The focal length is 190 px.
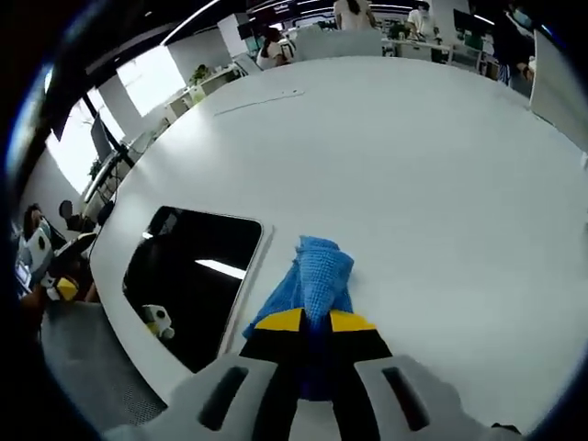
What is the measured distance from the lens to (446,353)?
8.2cm

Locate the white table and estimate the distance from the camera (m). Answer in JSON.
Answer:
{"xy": [432, 165], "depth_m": 0.174}

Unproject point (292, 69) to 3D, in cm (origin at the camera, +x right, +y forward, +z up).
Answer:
(-5.2, 64.8, 67.2)

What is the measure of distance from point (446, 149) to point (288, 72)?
0.735 metres

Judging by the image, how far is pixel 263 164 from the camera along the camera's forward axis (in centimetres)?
23.9

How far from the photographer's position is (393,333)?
104 mm

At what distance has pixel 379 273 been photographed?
13.0 cm

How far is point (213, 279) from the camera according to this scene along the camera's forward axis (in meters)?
0.156

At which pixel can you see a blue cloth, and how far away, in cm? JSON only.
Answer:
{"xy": [312, 280], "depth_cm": 10.1}

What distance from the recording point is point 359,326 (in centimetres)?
8.0

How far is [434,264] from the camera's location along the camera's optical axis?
121mm

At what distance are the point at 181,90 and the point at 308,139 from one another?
17.088 ft

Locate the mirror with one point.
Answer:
(197,276)

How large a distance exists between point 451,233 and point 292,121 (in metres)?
0.285

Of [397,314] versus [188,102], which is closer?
[397,314]

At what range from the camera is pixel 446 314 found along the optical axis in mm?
98

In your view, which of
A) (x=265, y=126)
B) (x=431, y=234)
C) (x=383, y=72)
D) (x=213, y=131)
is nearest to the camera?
(x=431, y=234)

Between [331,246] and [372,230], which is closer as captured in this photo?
[331,246]

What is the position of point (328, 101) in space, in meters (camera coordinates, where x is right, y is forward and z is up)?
(0.047, 0.321, 0.236)

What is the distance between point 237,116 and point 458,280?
50.6 centimetres
